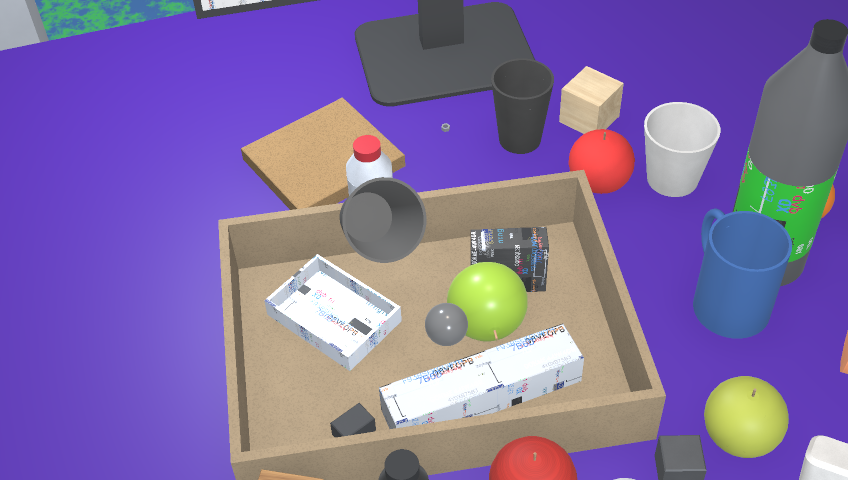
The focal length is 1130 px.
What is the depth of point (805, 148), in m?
1.06
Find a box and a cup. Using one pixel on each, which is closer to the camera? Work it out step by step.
Box: at (515, 252), depth ~ 116.4 cm
Cup: at (517, 112), depth ~ 130.0 cm
Comparison: 116.4 < 130.0
Closer: box
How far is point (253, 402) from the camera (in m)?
1.13
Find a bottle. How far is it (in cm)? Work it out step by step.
Location: (799, 141)
Edge pixels: (751, 138), (839, 160)
Size in pixels = sqrt((839 - 751)**2 + (160 - 138)**2) = 91 px
Real size ~ 8.4 cm
Distance from the camera = focal length * real size / size in pixels = 1130 * 8.4 / 91 = 104.3 cm
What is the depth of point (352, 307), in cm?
120.4
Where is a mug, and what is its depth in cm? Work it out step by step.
Location: (735, 288)
Edge pixels: (735, 337), (749, 211)
Size in pixels = sqrt((749 - 735)**2 + (337 - 211)**2) = 127 px
Real size ~ 13.1 cm
Distance from the camera = focal length * real size / size in pixels = 1130 * 13.1 / 127 = 116.6 cm
